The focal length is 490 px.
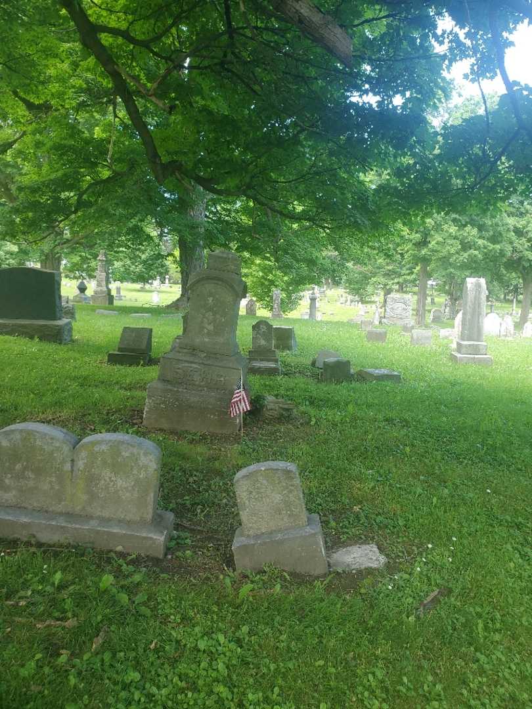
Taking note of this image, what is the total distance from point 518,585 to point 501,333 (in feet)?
77.7

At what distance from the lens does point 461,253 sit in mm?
27500

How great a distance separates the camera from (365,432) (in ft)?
23.6

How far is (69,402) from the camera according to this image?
7520 mm

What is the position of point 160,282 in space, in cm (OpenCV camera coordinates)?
(-1368, -933, 6412)

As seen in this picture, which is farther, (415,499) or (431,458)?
(431,458)

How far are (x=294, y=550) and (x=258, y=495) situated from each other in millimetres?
506

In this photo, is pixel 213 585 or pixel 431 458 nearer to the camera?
pixel 213 585

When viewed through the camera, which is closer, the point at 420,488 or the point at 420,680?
the point at 420,680

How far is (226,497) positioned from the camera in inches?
201

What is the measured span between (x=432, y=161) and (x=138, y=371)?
6619 millimetres

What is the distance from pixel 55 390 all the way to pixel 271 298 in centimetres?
2348

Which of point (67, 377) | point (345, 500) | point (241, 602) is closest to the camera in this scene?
point (241, 602)

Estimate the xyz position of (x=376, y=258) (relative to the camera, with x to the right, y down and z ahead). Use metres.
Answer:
(6.83, -5.90, 30.48)

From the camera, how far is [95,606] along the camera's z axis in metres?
3.22

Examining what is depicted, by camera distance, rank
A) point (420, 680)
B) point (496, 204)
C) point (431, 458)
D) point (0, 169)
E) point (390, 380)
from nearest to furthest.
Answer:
1. point (420, 680)
2. point (431, 458)
3. point (496, 204)
4. point (390, 380)
5. point (0, 169)

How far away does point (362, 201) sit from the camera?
837cm

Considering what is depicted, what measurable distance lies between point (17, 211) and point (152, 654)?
427 inches

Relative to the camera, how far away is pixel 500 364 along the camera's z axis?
14.8 m

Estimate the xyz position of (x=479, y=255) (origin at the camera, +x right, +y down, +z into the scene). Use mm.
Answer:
(11750, -5433, 27156)

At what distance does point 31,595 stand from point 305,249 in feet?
63.3

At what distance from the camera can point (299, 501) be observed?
3990mm

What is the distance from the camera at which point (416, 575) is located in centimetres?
385
